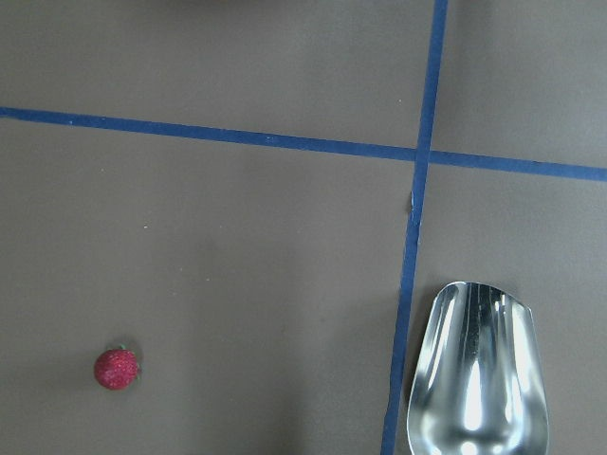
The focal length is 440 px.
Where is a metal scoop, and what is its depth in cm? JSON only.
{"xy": [479, 380], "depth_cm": 32.4}
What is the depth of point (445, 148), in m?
0.34
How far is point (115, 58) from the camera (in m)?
0.36
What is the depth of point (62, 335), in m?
0.36
